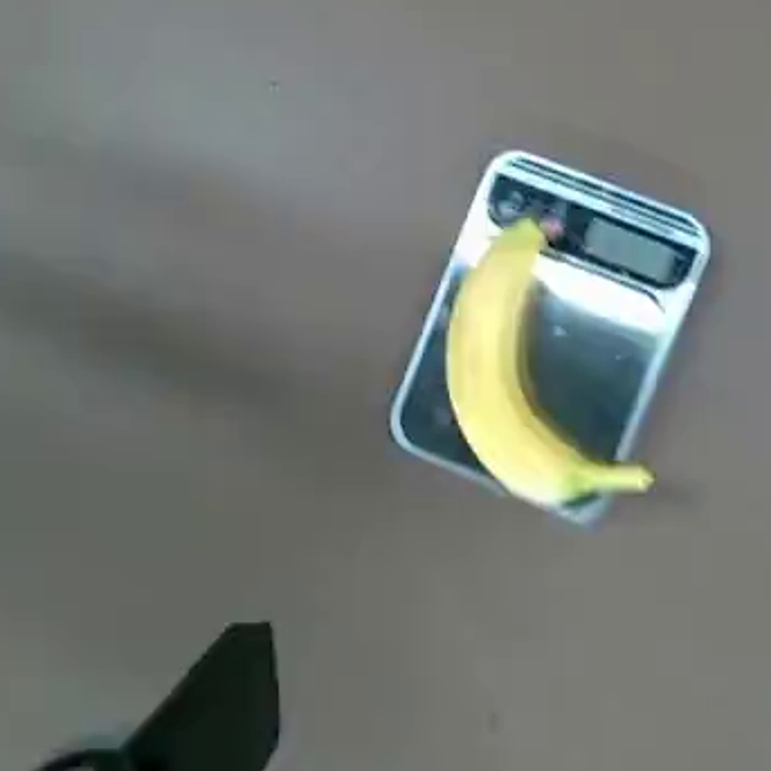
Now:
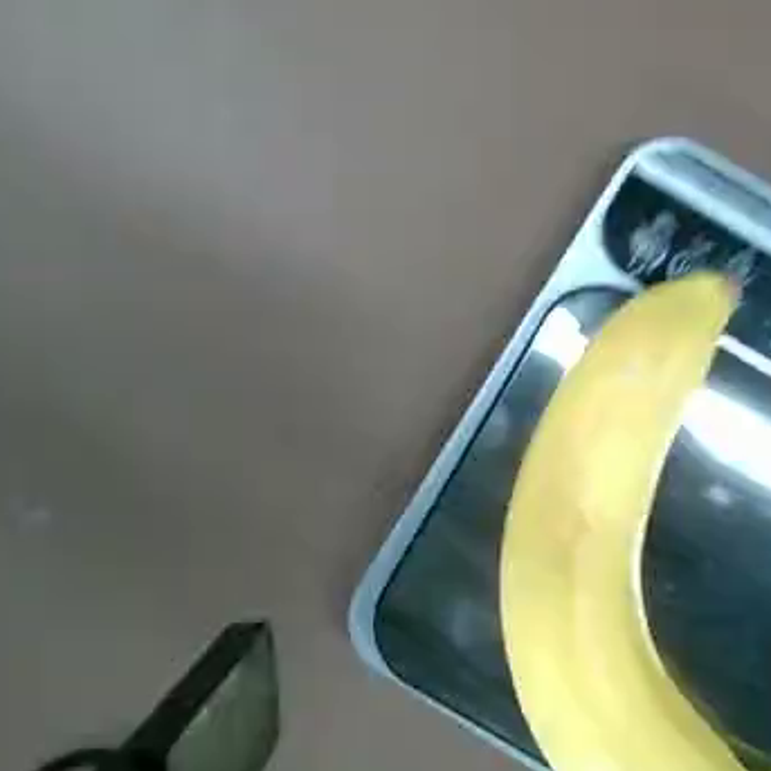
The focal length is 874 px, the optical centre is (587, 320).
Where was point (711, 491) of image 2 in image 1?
[557, 330]
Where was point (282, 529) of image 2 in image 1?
[354, 390]
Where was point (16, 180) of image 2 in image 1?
[193, 234]
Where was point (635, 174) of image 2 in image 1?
[499, 172]
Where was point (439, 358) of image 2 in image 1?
[419, 288]
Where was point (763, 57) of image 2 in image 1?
[568, 92]
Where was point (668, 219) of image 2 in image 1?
[518, 193]
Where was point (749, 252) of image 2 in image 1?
[563, 203]
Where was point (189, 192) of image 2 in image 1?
[279, 224]
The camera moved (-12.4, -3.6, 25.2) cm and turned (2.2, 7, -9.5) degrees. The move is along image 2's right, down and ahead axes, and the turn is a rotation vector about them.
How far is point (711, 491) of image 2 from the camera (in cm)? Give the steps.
Match in image 1: (557, 330)
Lens distortion: small
Without the rotation = (557, 330) rotated by (-2.2, -7, 9.5) degrees = (445, 350)
Shift in x = 445 - 711 = -266 px
Pixels from centre = 445 - 587 = -142 px
Depth = (focal length × move right - pixels from centre × move ahead) / shift = (874 × (-12.4) - (-142) × 25.2) / (-266) = (-10837.6 - (-3578.4)) / (-266) = -7259.2 / (-266) = 27.3 cm
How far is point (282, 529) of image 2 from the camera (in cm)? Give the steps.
Match in image 1: (354, 390)
Lens distortion: small
Without the rotation = (354, 390) rotated by (-2.2, -7, 9.5) degrees = (223, 377)
Shift in y = 377 - 529 = -152 px
Pixels from centre = 377 - 320 = 57 px
Depth = (focal length × move down - pixels from centre × move ahead) / shift = (874 × (-3.6) - 57 × 25.2) / (-152) = (-3146.4 - 1436.4) / (-152) = -4582.8 / (-152) = 30.2 cm
